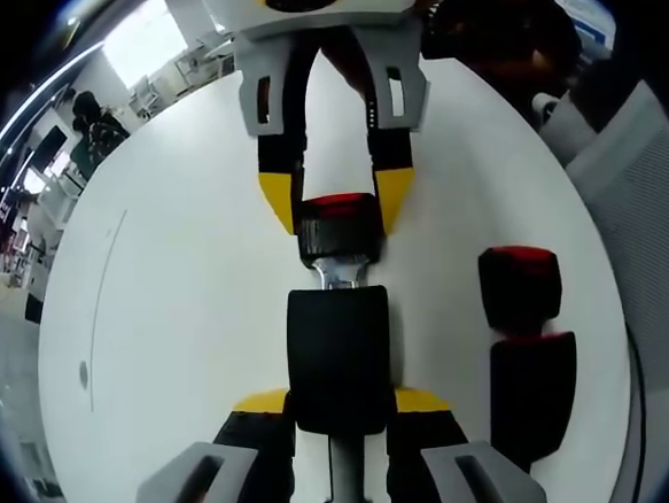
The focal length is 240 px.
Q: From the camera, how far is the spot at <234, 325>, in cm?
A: 15.3 cm.
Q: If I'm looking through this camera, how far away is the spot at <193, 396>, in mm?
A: 133 mm.
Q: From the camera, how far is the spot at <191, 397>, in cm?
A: 13.3 cm.
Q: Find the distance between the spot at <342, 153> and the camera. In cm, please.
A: 20.6 cm.
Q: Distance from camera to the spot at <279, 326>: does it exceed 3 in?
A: Yes.
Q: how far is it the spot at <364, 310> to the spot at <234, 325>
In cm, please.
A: 9.8 cm.
